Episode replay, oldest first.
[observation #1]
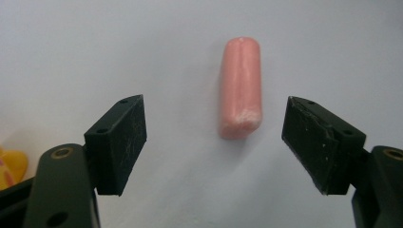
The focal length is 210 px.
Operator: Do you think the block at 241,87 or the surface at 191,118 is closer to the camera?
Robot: I'd say the block at 241,87.
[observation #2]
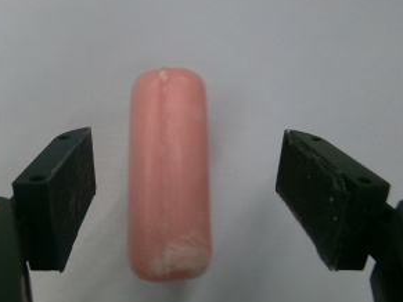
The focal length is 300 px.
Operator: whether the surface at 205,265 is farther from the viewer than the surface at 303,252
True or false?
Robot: False.
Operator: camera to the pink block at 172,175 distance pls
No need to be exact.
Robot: Roughly 10 centimetres.
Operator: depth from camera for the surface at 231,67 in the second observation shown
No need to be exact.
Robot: Depth: 18 centimetres.
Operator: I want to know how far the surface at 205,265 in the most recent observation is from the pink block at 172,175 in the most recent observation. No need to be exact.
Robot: I get 3 centimetres.
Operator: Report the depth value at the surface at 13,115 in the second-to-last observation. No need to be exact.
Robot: Roughly 20 centimetres.
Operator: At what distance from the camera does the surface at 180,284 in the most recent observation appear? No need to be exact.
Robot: Roughly 15 centimetres.
